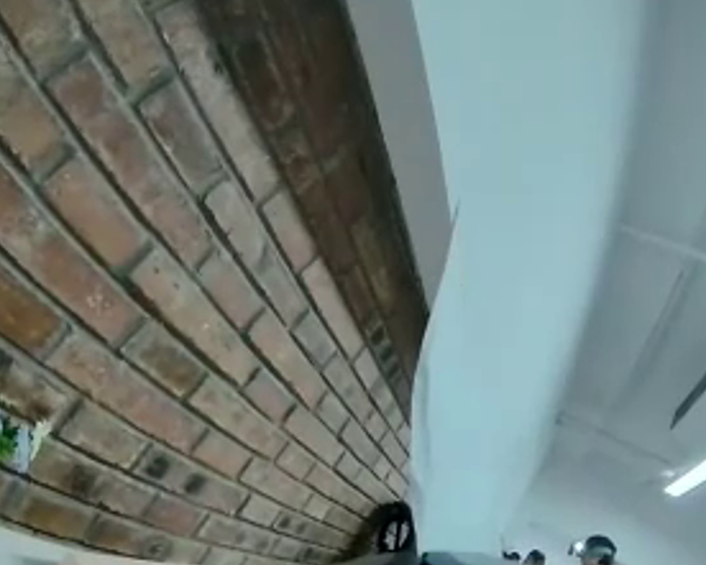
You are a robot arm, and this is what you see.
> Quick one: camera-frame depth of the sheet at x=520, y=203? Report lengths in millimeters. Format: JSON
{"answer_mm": 738}
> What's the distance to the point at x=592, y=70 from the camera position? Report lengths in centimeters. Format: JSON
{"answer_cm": 81.5}
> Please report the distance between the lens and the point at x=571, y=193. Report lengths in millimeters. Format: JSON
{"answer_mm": 991}
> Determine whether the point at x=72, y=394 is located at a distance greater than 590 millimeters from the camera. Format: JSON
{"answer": false}
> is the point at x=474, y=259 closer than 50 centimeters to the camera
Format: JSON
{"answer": false}
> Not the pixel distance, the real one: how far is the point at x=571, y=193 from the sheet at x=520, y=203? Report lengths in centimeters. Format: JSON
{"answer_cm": 38.6}
